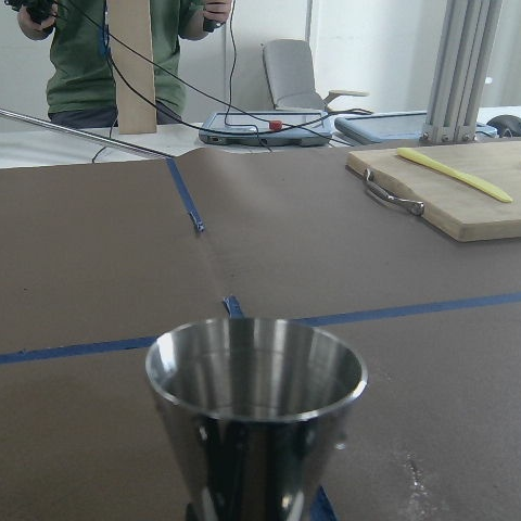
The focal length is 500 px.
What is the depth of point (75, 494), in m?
0.21
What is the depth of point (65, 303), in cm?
35.1
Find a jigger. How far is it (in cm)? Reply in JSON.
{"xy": [255, 395], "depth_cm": 20.6}
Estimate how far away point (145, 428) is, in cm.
24.7
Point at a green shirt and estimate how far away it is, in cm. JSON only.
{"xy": [81, 84], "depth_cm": 145.7}
